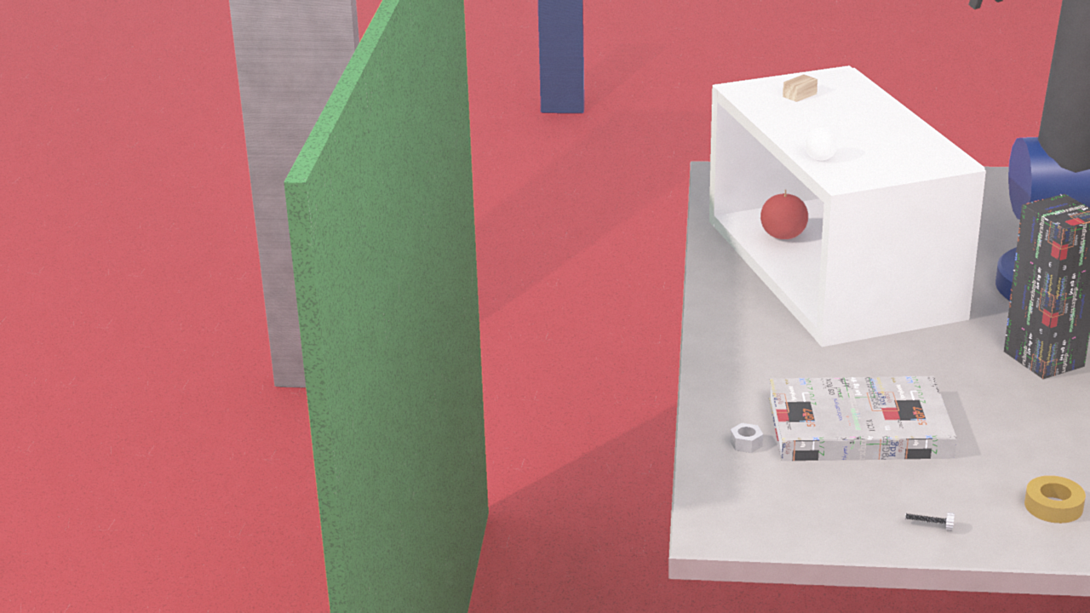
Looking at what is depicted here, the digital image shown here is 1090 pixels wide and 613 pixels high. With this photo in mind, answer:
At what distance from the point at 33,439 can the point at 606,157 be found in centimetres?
166.4

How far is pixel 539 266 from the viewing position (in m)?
3.779

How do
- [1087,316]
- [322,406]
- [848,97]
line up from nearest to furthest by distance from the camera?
1. [322,406]
2. [1087,316]
3. [848,97]

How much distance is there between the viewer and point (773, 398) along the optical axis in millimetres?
1959

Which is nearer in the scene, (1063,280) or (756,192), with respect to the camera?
(1063,280)

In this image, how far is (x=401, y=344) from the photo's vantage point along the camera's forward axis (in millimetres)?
2084

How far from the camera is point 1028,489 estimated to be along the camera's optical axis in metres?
1.804

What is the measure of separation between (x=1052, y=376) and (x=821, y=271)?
29.9 centimetres

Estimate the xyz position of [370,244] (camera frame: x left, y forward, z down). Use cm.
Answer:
(19.2, 187.5, -6.8)

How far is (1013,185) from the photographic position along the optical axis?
2.171m

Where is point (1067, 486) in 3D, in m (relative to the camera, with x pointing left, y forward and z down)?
(-0.552, 1.807, 0.190)

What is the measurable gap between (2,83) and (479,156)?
58.49 inches

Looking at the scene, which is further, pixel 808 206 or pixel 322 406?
pixel 808 206

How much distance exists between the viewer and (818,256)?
89.81 inches

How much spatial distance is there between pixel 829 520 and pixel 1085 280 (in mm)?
457

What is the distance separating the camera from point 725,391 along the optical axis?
6.642ft

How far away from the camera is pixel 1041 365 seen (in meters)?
2.027
